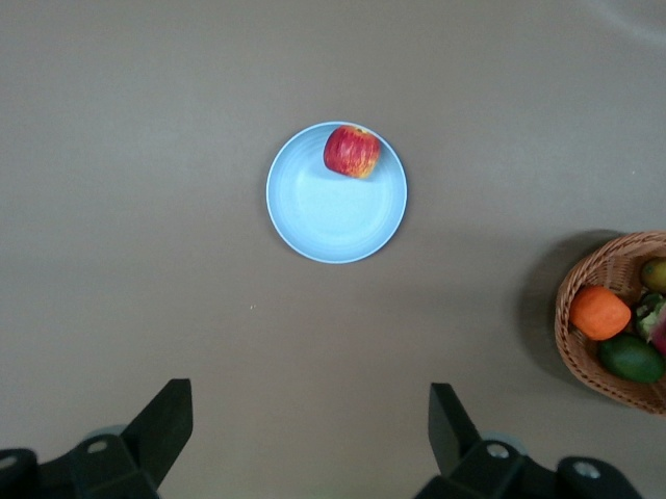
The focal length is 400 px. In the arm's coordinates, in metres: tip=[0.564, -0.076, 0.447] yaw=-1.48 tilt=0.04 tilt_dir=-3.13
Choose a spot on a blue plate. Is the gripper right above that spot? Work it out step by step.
Blue plate: at (334, 217)
Where the gripper would land: (330, 259)
Gap right in the image ~ 0.008 m
Gap up in the image ~ 0.061 m
Image right, in the arm's axes = (cos(yaw), sin(yaw)) = (cos(-1.48), sin(-1.48)) = (0.091, -0.996)
Image up, in the arm's axes = (-sin(yaw), cos(yaw)) = (0.996, 0.091)
Move = gap right * image right + gap up * image up = 0.008 * (0.091, -0.996) + 0.061 * (0.996, 0.091) = (0.061, -0.002) m
Target = tip + move = (0.564, -0.076) + (0.061, -0.002) = (0.625, -0.078) m
Length of the move = sqrt(0.061**2 + (-0.002)**2) = 0.061 m
Lined up (within 0.02 m)? 0.061 >= 0.02, so no
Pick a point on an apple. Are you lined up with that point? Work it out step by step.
Apple: at (352, 148)
Where the gripper would land: (330, 259)
Gap right in the image ~ 0.033 m
Gap up in the image ~ 0.151 m
Image right, in the arm's axes = (cos(yaw), sin(yaw)) = (cos(-1.48), sin(-1.48)) = (0.091, -0.996)
Image up, in the arm's axes = (-sin(yaw), cos(yaw)) = (0.996, 0.091)
Move = gap right * image right + gap up * image up = 0.033 * (0.091, -0.996) + 0.151 * (0.996, 0.091) = (0.153, -0.019) m
Target = tip + move = (0.564, -0.076) + (0.153, -0.019) = (0.717, -0.095) m
Length of the move = sqrt(0.153**2 + (-0.019)**2) = 0.154 m
Lined up (within 0.02 m)? 0.154 >= 0.02, so no
